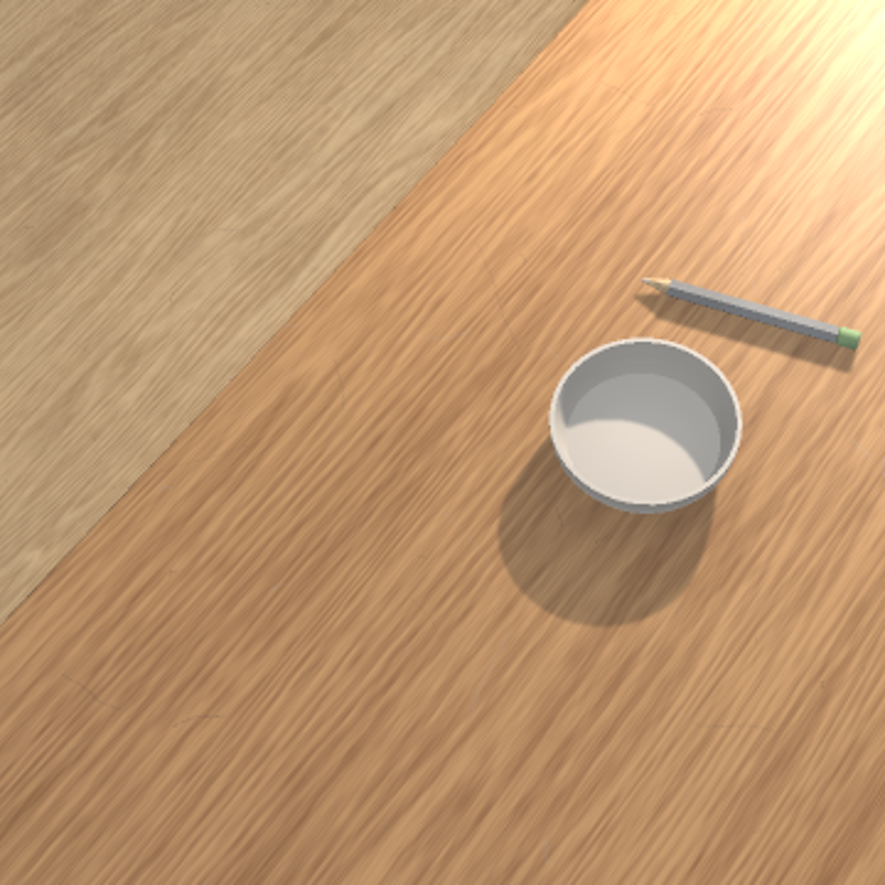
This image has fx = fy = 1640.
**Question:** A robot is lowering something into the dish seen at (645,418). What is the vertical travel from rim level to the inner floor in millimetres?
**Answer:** 17 millimeters

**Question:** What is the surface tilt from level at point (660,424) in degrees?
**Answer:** 0 degrees

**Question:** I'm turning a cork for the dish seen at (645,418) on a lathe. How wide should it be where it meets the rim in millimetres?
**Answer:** 74 millimeters

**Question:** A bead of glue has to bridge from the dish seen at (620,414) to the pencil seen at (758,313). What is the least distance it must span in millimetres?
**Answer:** 36 millimeters

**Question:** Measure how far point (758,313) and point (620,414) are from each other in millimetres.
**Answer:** 78 millimeters

